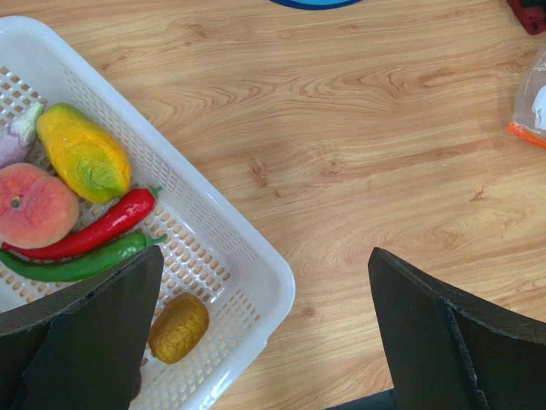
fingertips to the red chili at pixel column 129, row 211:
10.4 inches
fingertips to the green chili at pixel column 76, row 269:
11.6 inches
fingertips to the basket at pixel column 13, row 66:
12.9 inches
